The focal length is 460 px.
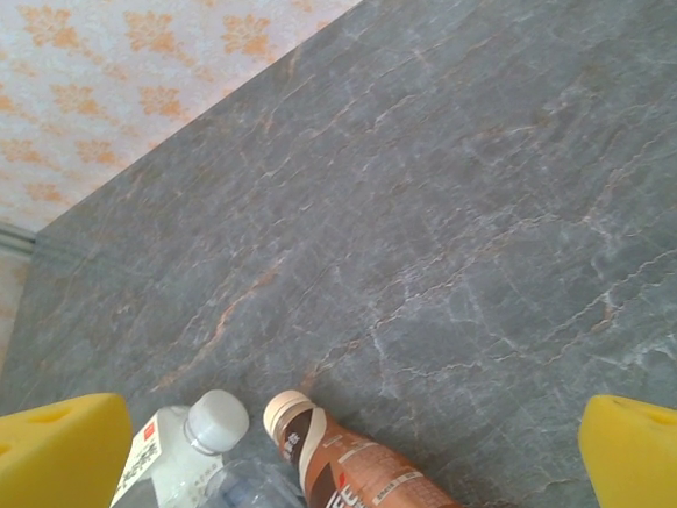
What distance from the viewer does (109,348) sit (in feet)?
1.614

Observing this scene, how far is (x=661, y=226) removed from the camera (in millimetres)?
219

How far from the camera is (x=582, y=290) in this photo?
0.761 ft

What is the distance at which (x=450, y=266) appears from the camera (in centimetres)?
28.2

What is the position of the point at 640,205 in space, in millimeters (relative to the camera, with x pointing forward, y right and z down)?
(228, 156, -25)

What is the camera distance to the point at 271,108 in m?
0.459

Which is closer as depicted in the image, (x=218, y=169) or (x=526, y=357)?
(x=526, y=357)

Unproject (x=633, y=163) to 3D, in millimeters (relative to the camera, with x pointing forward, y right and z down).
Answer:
(236, 158, -49)

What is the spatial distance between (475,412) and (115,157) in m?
0.575

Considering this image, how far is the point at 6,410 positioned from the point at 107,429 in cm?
65.2

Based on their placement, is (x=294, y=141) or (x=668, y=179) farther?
(x=294, y=141)

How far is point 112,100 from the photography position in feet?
1.748

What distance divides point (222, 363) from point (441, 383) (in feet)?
0.636

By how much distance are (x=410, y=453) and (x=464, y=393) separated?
48 mm

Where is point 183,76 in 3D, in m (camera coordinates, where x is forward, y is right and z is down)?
(0.506, -0.173, -0.199)

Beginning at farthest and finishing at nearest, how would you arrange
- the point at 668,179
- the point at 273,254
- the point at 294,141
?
the point at 294,141
the point at 273,254
the point at 668,179

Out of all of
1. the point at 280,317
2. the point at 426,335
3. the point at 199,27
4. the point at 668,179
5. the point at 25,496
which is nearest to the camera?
the point at 25,496

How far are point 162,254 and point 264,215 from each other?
15.2 centimetres

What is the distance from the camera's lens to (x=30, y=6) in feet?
1.406

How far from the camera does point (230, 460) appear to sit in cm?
31.2

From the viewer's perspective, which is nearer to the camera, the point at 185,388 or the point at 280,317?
the point at 280,317

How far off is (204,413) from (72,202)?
1.785ft

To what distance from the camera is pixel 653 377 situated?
0.664 ft
